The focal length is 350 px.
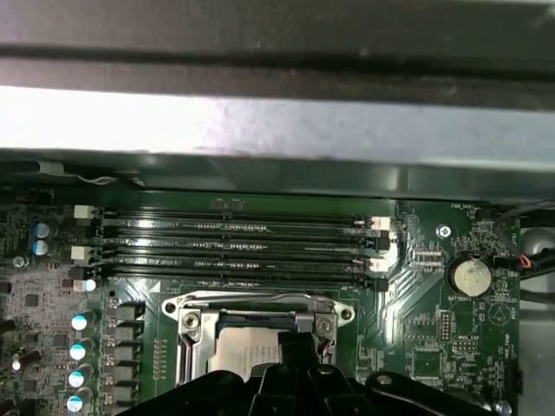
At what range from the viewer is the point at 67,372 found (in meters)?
0.182

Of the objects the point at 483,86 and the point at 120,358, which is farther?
the point at 120,358

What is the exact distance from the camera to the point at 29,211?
184 millimetres

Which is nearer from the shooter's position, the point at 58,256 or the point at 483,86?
the point at 483,86

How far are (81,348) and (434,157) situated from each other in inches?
7.66

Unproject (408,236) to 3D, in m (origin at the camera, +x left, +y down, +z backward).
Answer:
(-0.072, 0.013, -0.187)

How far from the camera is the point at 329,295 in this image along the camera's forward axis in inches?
7.27

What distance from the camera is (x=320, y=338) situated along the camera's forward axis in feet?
0.578

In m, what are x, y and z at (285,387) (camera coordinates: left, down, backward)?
(-0.003, 0.049, -0.095)

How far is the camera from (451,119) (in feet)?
0.120

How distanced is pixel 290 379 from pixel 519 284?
15.6 centimetres

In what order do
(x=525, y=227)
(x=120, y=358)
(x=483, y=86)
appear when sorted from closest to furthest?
1. (x=483, y=86)
2. (x=120, y=358)
3. (x=525, y=227)

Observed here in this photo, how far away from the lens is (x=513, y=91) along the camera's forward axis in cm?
3.6

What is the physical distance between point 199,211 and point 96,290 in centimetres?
7.0

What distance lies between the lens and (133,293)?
0.183m

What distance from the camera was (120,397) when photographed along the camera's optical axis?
17.5 centimetres

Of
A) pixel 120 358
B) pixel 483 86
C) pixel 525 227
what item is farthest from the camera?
pixel 525 227

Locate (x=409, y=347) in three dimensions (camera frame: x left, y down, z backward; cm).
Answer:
(-7.2, 7.4, -18.5)

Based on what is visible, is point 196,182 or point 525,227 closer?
point 196,182

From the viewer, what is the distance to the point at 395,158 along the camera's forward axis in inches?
1.44

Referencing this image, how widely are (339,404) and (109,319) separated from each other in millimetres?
142

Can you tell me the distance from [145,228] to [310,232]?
0.088 meters

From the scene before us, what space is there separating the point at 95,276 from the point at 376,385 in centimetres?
14.0
